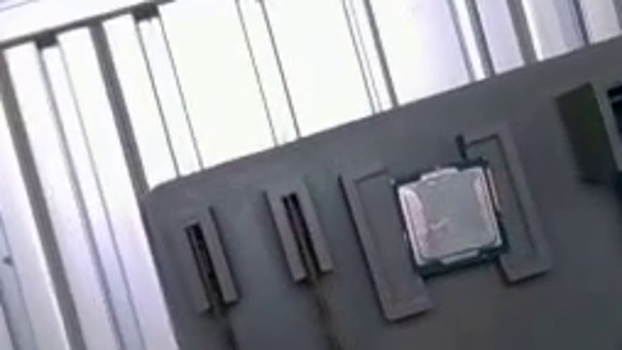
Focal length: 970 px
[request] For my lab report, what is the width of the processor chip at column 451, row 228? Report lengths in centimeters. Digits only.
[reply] 3.4
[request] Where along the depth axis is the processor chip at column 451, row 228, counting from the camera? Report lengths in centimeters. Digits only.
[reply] 35.3
